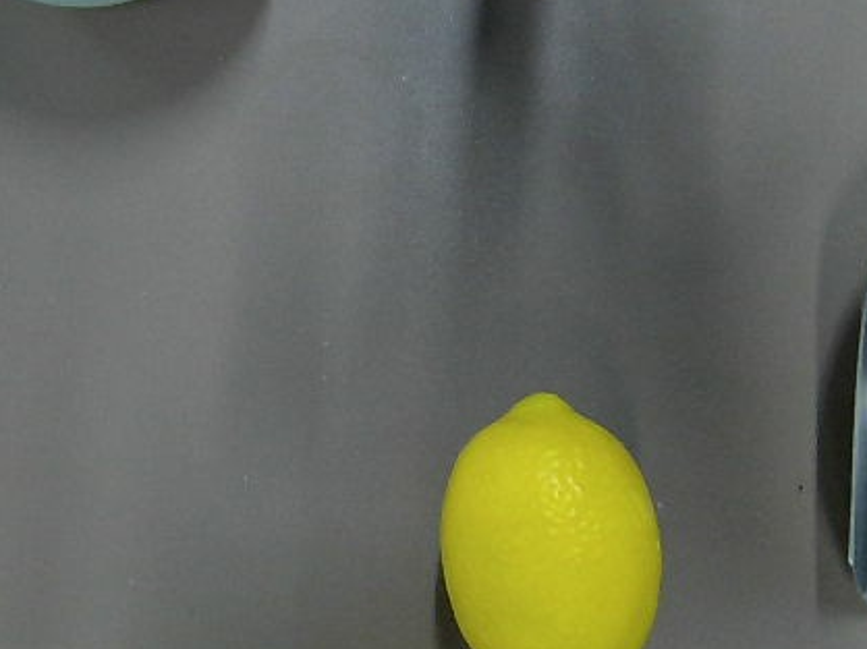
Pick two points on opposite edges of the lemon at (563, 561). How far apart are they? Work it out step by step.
Real span ≈ 6.9 cm
Edge pixels: (449, 484), (653, 623)
Apparent span = √((653 − 449)² + (623 − 484)²) = 247 px
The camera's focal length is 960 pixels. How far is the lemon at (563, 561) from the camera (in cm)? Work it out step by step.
Depth = focal length × real span / apparent span = 960 × 6.9 / 247 = 26.8 cm
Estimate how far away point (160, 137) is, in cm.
35.7
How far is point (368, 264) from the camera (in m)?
0.343
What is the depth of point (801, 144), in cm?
33.5
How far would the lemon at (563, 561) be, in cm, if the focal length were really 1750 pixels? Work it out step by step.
Depth = focal length × real span / apparent span = 1750 × 6.9 / 247 = 48.9 cm
